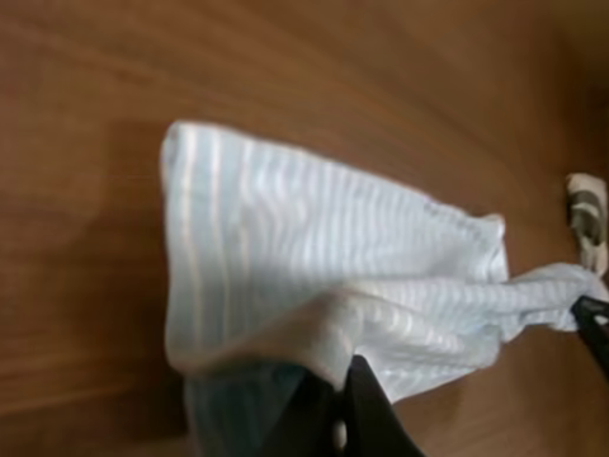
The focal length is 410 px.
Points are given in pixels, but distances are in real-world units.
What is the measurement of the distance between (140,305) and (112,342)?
1.4 centimetres

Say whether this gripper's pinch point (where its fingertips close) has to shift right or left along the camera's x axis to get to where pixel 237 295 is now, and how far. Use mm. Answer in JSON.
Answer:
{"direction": "left", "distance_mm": 34}

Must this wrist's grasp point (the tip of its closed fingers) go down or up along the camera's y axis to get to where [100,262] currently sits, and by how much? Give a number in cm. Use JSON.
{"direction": "up", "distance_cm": 2.3}

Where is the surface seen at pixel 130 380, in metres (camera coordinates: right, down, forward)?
(-0.058, 0.051, 0.143)

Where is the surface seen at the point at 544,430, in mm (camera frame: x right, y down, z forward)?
(253, 214, 408)

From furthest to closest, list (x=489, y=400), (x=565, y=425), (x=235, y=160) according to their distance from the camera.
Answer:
(x=565, y=425)
(x=489, y=400)
(x=235, y=160)

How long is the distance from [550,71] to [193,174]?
49.7 cm

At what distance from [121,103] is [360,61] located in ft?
0.455

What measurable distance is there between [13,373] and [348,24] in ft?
0.704

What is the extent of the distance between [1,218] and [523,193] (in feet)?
1.342

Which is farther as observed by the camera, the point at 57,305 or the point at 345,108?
the point at 345,108

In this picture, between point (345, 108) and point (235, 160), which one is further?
point (345, 108)

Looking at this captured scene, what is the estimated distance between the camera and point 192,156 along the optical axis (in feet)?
0.509

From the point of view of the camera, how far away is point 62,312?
132 mm

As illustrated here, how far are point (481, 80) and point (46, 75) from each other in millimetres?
322

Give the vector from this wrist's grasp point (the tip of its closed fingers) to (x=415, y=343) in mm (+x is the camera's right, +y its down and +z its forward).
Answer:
(42, 18, 88)

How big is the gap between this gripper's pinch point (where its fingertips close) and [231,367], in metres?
0.059

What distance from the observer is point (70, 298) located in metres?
0.133

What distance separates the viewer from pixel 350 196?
0.696 ft

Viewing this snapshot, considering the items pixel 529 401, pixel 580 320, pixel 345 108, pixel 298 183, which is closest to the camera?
pixel 298 183

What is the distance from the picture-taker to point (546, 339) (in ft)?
1.380

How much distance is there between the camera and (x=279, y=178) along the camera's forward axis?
182 millimetres

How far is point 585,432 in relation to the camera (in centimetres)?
51.1

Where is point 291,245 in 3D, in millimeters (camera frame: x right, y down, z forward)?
(-5, 8, 185)

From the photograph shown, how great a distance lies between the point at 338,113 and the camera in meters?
0.218

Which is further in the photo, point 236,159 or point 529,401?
point 529,401

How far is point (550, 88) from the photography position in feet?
1.547
